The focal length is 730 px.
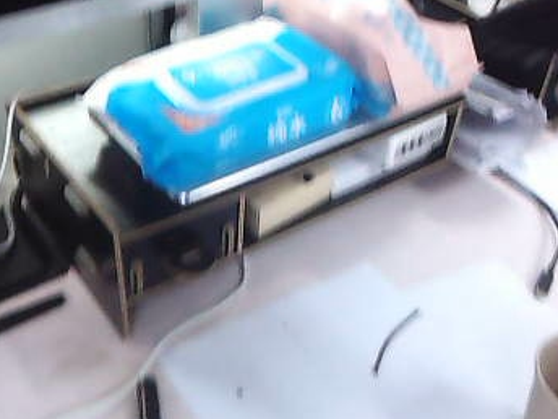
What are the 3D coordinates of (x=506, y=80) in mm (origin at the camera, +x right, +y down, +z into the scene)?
(236, -134, 779)

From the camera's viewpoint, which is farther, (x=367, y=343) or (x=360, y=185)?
(x=360, y=185)

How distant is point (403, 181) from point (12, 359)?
0.38 metres

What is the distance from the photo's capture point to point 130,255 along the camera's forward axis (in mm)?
522

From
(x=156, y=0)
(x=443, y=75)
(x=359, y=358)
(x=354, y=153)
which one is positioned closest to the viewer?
(x=156, y=0)

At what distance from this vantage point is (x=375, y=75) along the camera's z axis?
606 mm

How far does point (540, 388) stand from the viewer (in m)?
0.46

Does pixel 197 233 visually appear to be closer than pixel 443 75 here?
Yes

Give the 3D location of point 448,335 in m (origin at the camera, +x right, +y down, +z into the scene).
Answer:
(0.136, 0.101, 0.606)

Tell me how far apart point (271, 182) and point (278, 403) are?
0.545 feet

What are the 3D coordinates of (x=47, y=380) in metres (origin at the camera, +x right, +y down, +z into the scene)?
(-0.173, 0.128, 0.546)

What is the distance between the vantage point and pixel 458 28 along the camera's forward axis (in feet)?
2.10

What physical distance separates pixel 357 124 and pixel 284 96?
81mm

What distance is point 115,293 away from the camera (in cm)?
55.2

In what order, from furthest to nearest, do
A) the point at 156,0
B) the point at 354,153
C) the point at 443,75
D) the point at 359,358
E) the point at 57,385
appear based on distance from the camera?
the point at 354,153
the point at 443,75
the point at 359,358
the point at 57,385
the point at 156,0

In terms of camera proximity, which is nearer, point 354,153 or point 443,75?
point 443,75

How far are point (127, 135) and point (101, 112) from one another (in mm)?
37

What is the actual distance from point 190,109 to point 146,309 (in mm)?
174

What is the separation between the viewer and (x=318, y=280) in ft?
2.11

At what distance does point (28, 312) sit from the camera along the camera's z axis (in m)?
0.59

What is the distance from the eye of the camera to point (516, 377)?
1.896 feet

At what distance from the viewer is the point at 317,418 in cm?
53.7

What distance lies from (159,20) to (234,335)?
0.31 meters
